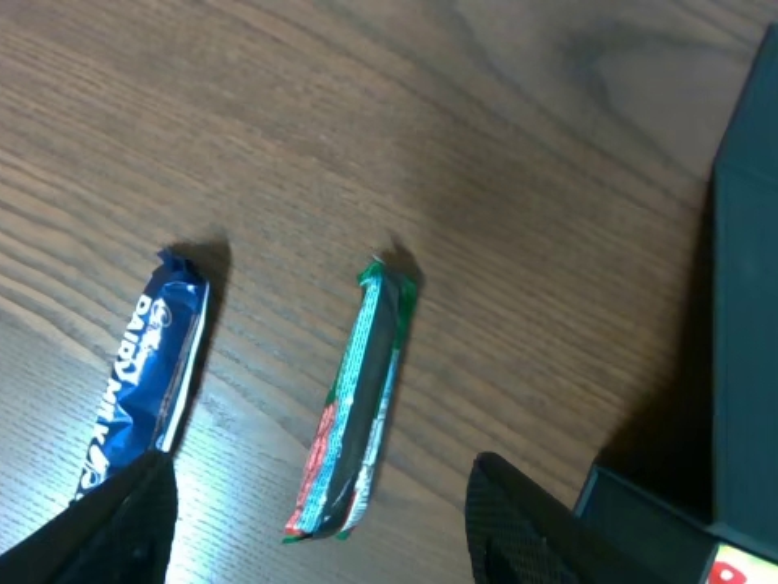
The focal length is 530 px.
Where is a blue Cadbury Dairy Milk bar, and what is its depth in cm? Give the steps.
Position in the image: (148, 382)
Edges: (112, 371), (186, 396)
Size in pixels = √((186 − 112)² + (396 − 371)²) = 78 px
Physical size ≈ 3.6 cm
Depth = focal length × physical size / size in pixels = 530 × 3.6 / 78 = 24.5 cm
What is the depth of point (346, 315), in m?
0.268
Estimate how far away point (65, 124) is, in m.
0.272
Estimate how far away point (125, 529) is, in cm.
7.4
